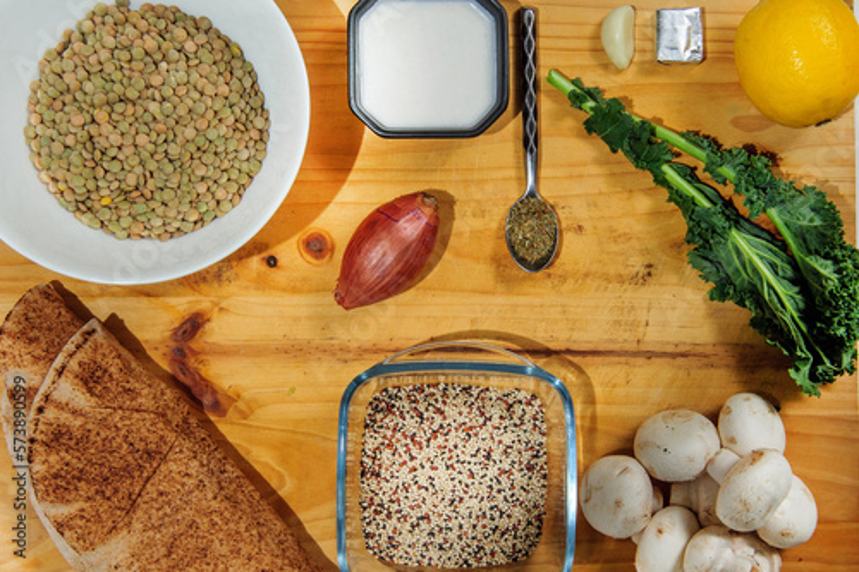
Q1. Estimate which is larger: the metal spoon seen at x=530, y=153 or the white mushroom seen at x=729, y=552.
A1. The metal spoon is larger.

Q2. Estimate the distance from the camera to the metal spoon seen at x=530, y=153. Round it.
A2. Roughly 0.57 m from the viewpoint.

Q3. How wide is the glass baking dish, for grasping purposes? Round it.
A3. Around 0.12 m, I'd say.

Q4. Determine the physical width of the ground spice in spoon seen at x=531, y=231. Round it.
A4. roughly 0.03 m

